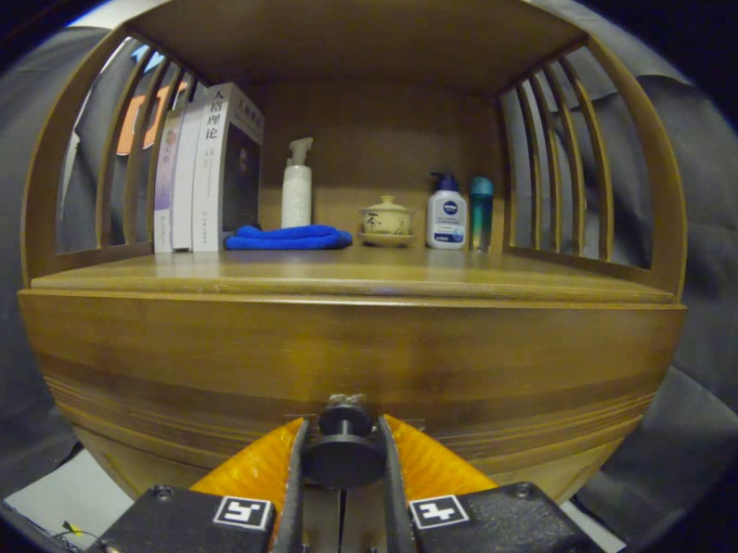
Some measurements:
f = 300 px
Q: I'd like to know which is nearer the camera: the spot at [314, 342] or the spot at [424, 465].
A: the spot at [424, 465]
Q: How far is the drawer knob located at [343, 448] from me, looking through this camera?
A: 9.7 cm
Q: The drawer knob located at [343, 448] is how far from the spot at [336, 485]?
A: 2.4 cm
